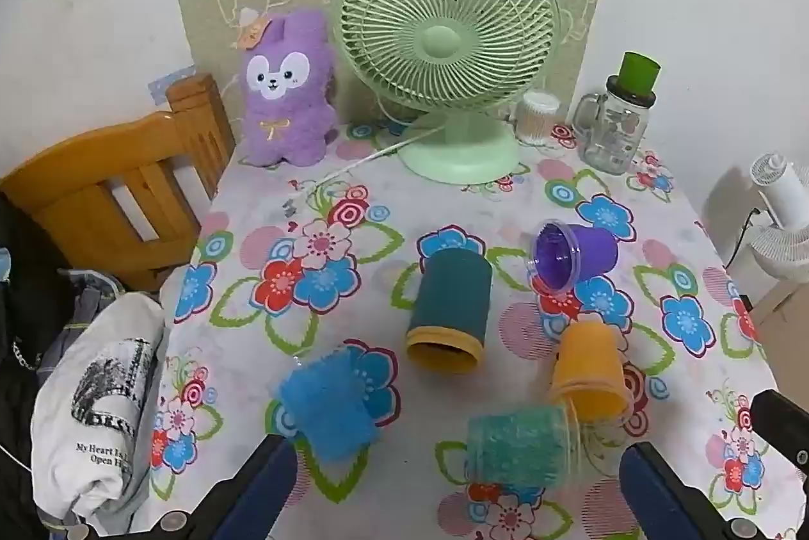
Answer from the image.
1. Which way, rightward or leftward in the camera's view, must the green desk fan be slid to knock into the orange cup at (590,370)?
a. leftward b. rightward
b.
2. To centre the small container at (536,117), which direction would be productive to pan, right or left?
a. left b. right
b.
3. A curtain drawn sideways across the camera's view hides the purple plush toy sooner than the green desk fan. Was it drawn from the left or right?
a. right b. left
b.
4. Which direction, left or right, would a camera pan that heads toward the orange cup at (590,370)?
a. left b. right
b.
